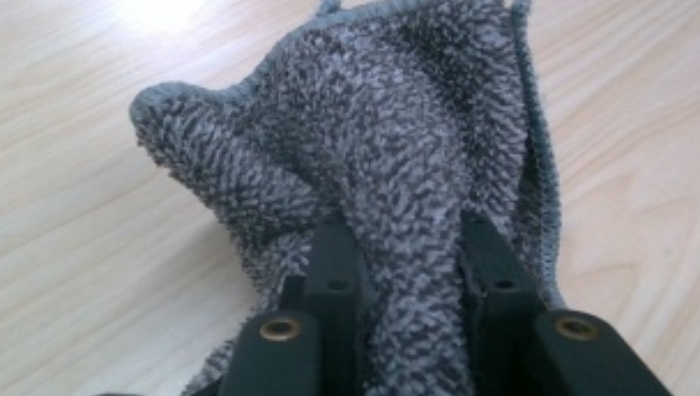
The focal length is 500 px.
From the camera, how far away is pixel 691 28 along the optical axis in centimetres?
23.2

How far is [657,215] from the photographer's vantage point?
17.6cm

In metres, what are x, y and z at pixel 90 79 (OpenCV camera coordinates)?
(-0.094, -0.043, 0.183)

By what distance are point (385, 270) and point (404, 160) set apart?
0.02 metres

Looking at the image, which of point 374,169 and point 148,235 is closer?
point 374,169

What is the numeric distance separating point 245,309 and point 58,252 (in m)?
0.06

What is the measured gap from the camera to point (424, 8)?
111 millimetres

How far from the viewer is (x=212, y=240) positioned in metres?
0.15

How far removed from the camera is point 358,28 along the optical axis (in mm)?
112

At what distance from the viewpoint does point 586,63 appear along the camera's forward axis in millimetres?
213

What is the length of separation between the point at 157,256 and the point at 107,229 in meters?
0.02

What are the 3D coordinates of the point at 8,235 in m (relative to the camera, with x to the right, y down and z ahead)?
(-0.103, 0.011, 0.150)

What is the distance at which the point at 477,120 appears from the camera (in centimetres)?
10.4

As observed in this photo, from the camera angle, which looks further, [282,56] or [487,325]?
[282,56]

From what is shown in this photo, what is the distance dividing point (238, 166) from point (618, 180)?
0.15 meters

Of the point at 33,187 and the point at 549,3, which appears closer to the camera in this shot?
the point at 33,187

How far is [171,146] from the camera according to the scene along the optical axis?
10.0cm

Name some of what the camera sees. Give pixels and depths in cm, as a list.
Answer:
- cloth [383, 139]: 9.4 cm
